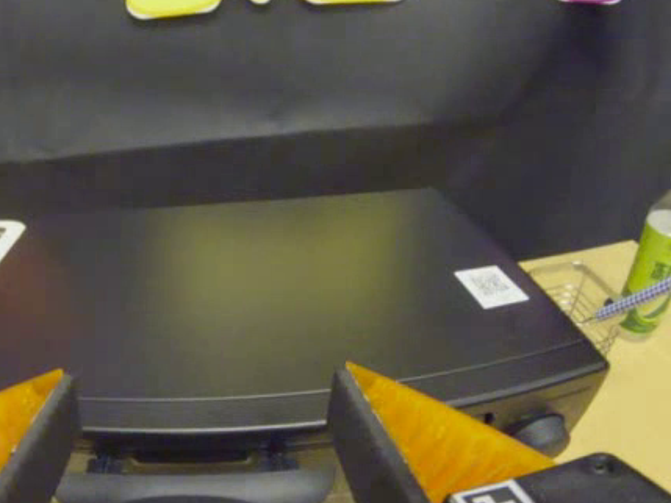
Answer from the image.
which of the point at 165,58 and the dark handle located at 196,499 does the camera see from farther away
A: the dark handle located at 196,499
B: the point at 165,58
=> B
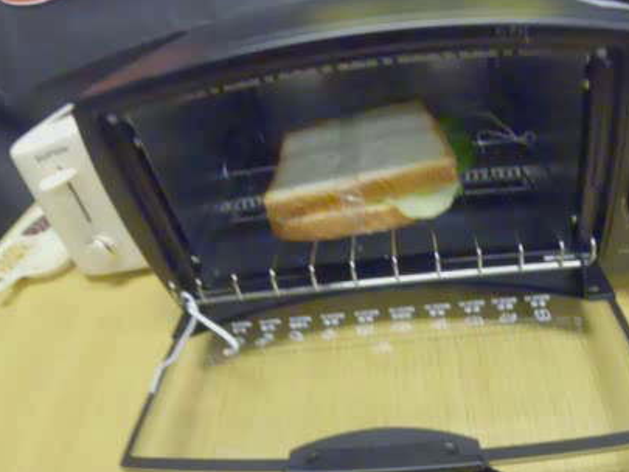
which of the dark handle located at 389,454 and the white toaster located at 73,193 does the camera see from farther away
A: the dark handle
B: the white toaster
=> B
